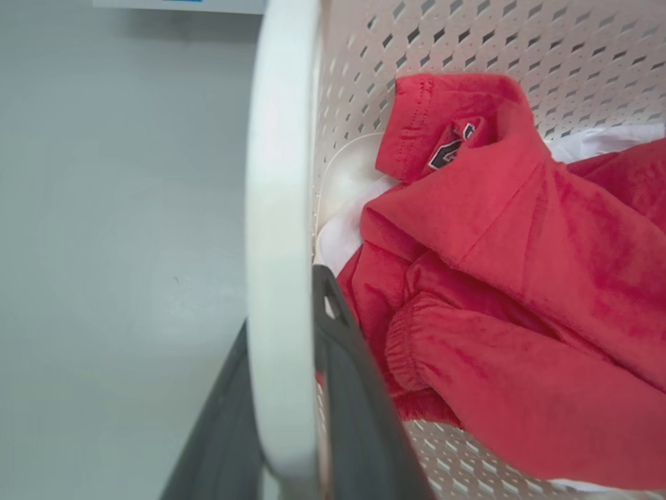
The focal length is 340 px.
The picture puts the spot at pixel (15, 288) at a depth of 7.6 inches.
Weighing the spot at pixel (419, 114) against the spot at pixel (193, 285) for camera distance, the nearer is the spot at pixel (419, 114).
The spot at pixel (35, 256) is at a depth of 7.8 inches.
